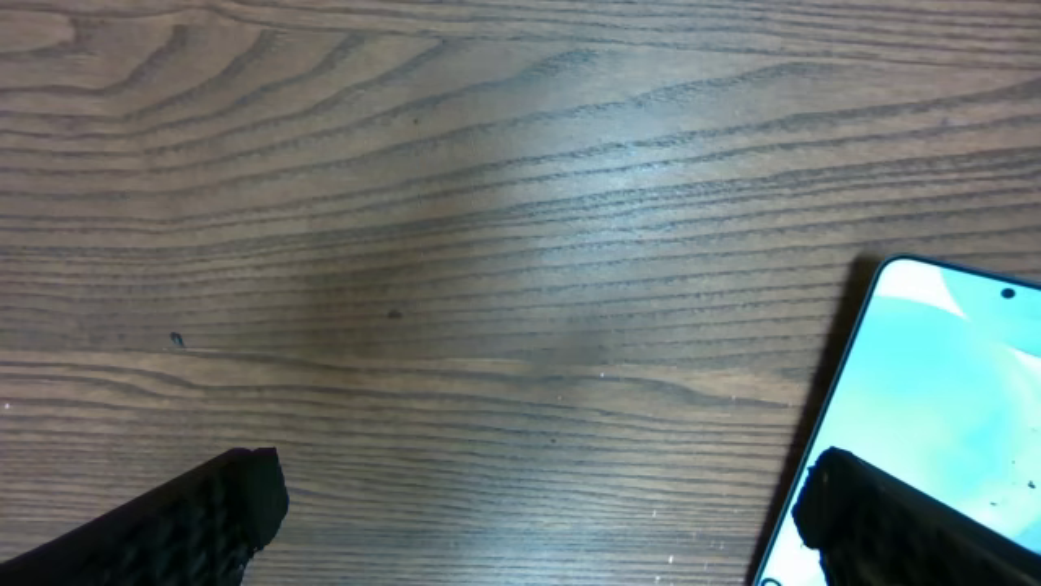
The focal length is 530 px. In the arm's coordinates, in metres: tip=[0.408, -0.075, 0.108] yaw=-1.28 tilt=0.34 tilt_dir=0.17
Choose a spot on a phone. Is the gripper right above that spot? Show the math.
Phone: at (931, 409)
Spot straight below the gripper: (507, 347)
Gap right in the image ≈ 0.173 m
Gap up in the image ≈ -0.026 m
Image right, in the arm's axes = (cos(yaw), sin(yaw)) = (cos(-1.28), sin(-1.28)) = (0.287, -0.958)
Image up, in the arm's axes = (-sin(yaw), cos(yaw)) = (0.958, 0.287)
Move = gap right × image right + gap up × image up = 0.173 × (0.287, -0.958) + (-0.026) × (0.958, 0.287) = (0.025, -0.173) m
New position = tip + move = (0.408, -0.075) + (0.025, -0.173) = (0.433, -0.248) m
Length of the move = √(0.025² + (-0.173)²) = 0.175 m
Lined up (within 0.02 m)? 0.175 ≥ 0.02, so no
